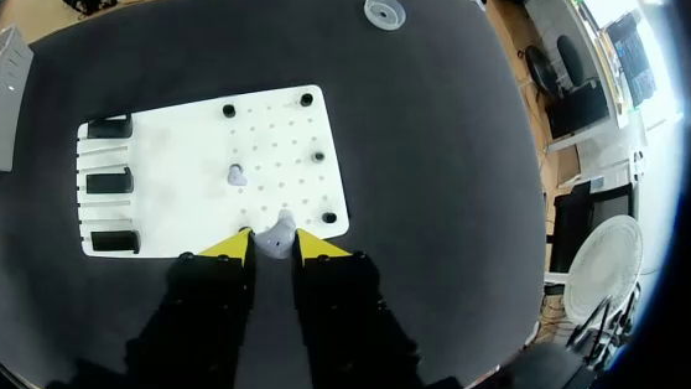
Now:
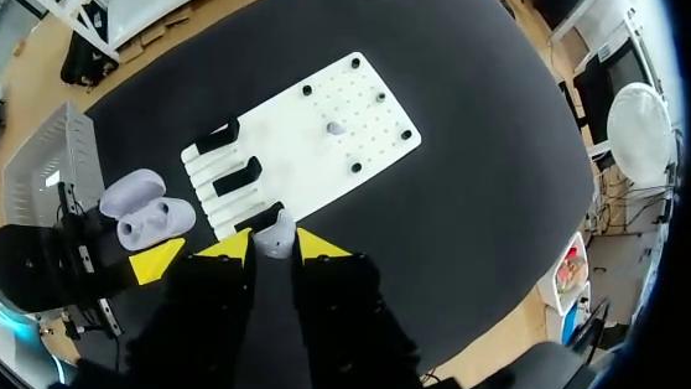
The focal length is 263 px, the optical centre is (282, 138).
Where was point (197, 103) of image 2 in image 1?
[117, 77]
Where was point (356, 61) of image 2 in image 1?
[307, 97]
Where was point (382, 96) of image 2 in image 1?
[320, 155]
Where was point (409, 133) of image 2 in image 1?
[333, 217]
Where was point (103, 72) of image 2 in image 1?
[99, 5]
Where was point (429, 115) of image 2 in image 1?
[373, 202]
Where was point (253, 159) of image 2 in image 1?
[127, 169]
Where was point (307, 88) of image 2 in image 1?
[230, 109]
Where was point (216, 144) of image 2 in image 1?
[109, 132]
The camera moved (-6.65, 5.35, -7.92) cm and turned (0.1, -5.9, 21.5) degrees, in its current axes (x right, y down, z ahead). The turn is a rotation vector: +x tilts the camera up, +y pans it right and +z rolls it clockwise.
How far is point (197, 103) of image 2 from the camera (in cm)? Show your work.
Same point in image 1: (117, 77)
Lens distortion: too large to triangulate
Estimated depth ≈ 38.1 cm
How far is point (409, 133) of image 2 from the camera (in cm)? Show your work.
Same point in image 1: (333, 217)
Lens distortion: too large to triangulate
Estimated depth ≈ 30.9 cm
